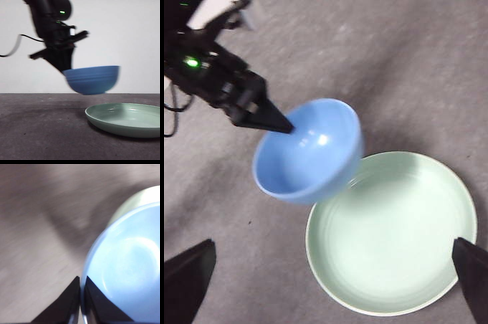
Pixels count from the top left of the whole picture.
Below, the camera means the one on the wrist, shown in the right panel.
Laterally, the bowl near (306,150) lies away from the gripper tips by 4 cm left.
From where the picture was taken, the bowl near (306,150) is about 42 cm away.
